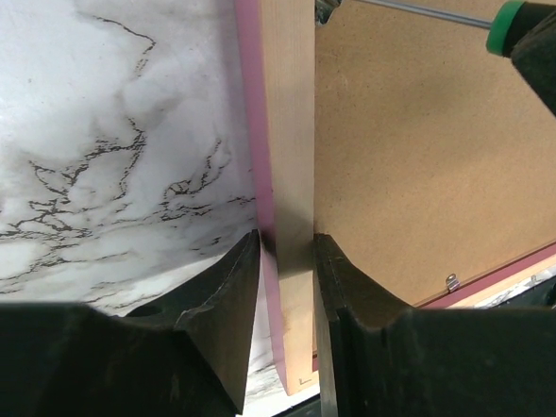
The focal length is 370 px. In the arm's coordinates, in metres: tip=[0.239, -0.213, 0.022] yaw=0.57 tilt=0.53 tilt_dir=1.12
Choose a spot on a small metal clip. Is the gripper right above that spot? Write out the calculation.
Small metal clip: pixel (332, 3)
Where the gripper would land: (288, 243)
Gap right in the picture ≈ 0.014 m
Gap up in the picture ≈ 0.086 m
Picture right, in the arm's axes = (cos(yaw), sin(yaw)) = (cos(0.57), sin(0.57)) = (0.842, 0.540)
Picture up, in the arm's axes = (-sin(yaw), cos(yaw)) = (-0.540, 0.842)
Move = gap right × picture right + gap up × picture up = 0.014 × (0.842, 0.540) + 0.086 × (-0.540, 0.842) = (-0.035, 0.080) m
Goal = tip + move = (0.239, -0.213) + (-0.035, 0.080) = (0.204, -0.133) m
Distance to move = √((-0.035)² + 0.080²) = 0.087 m
Lined up (within 0.02 m)? 0.087 ≥ 0.02, so no
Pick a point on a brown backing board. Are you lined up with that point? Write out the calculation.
Brown backing board: pixel (447, 173)
Where the gripper would land: (288, 243)
Gap right in the picture ≈ 0.082 m
Gap up in the picture ≈ 0.011 m
Picture right, in the arm's axes = (cos(yaw), sin(yaw)) = (cos(0.57), sin(0.57)) = (0.842, 0.540)
Picture up, in the arm's axes = (-sin(yaw), cos(yaw)) = (-0.540, 0.842)
Move = gap right × picture right + gap up × picture up = 0.082 × (0.842, 0.540) + 0.011 × (-0.540, 0.842) = (0.063, 0.054) m
Goal = tip + move = (0.239, -0.213) + (0.063, 0.054) = (0.302, -0.159) m
Distance to move = √(0.063² + 0.054²) = 0.083 m
Lined up (within 0.02 m)? 0.083 ≥ 0.02, so no
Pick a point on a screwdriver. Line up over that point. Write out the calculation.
Screwdriver: pixel (516, 17)
Where the gripper would land: (288, 243)
Gap right in the picture ≈ 0.022 m
Gap up in the picture ≈ 0.089 m
Picture right, in the arm's axes = (cos(yaw), sin(yaw)) = (cos(0.57), sin(0.57)) = (0.842, 0.540)
Picture up, in the arm's axes = (-sin(yaw), cos(yaw)) = (-0.540, 0.842)
Move = gap right × picture right + gap up × picture up = 0.022 × (0.842, 0.540) + 0.089 × (-0.540, 0.842) = (-0.030, 0.087) m
Goal = tip + move = (0.239, -0.213) + (-0.030, 0.087) = (0.209, -0.126) m
Distance to move = √((-0.030)² + 0.087²) = 0.092 m
Already lined up (within 0.02 m)? 0.092 ≥ 0.02, so no
